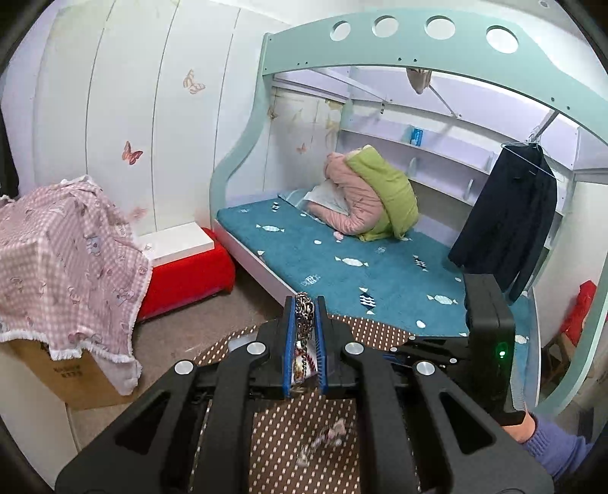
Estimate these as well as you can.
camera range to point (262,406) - 10.1 inches
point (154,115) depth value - 35.9 inches
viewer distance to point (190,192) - 51.1 inches
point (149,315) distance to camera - 40.9 inches
